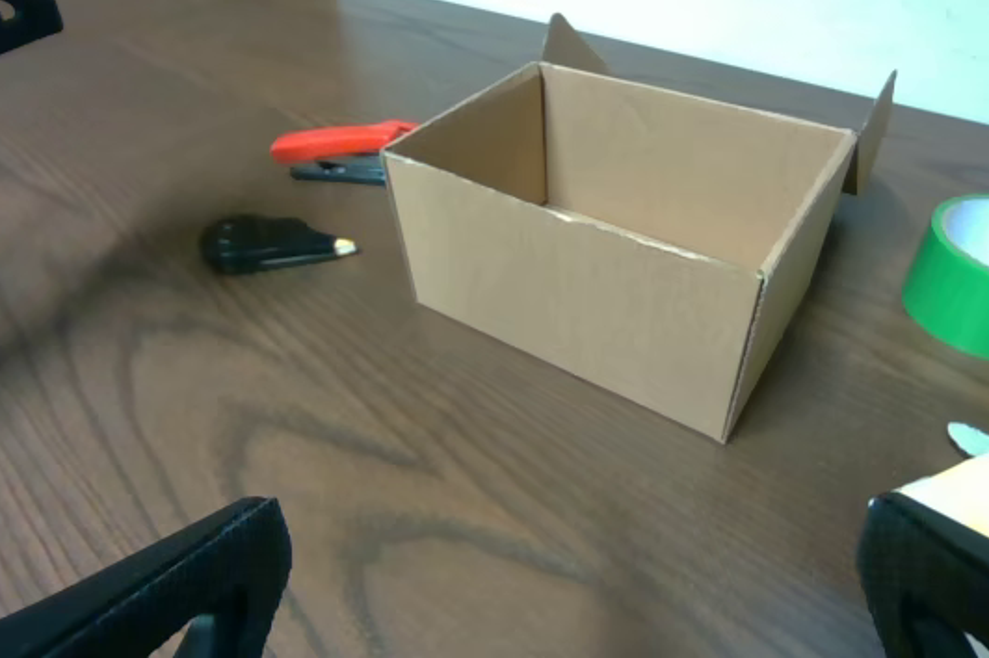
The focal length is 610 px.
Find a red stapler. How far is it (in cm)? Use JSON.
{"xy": [328, 155], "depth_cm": 44.2}
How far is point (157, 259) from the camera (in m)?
0.391
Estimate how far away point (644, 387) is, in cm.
28.2
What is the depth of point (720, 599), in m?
0.228
